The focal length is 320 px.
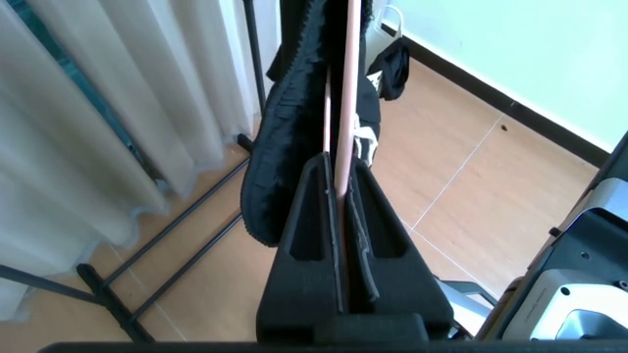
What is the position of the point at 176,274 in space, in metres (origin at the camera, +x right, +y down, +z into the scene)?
(-0.477, 0.347, 1.135)

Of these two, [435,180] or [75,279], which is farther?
[435,180]

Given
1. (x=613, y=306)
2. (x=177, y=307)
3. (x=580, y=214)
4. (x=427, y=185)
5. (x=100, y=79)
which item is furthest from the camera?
(x=427, y=185)

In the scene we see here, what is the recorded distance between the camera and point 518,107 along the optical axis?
4.915 ft

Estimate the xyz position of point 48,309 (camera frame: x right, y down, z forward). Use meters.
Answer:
(-0.895, 0.456, 1.087)

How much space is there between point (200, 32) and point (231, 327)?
93.6 centimetres

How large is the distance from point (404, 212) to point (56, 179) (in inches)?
45.31

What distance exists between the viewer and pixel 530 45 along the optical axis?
1.310 m

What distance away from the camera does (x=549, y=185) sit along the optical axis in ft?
4.492

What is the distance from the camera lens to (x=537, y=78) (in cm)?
137.5

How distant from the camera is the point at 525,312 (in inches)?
12.03

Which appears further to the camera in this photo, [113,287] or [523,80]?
[523,80]

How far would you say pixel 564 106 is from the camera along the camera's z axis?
1.369 m

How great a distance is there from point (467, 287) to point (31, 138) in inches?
47.58

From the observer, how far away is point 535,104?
144.7 centimetres

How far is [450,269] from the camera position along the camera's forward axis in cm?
118.2

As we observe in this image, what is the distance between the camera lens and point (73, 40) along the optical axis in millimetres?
660

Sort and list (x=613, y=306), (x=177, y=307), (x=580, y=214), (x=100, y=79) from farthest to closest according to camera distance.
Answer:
(x=177, y=307), (x=100, y=79), (x=580, y=214), (x=613, y=306)

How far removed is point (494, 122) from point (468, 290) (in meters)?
0.957

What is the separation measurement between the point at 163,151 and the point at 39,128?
34.2cm

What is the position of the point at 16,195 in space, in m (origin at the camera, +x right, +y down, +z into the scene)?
(-0.753, 0.049, 0.814)

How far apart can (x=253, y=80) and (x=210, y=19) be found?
1.365 ft
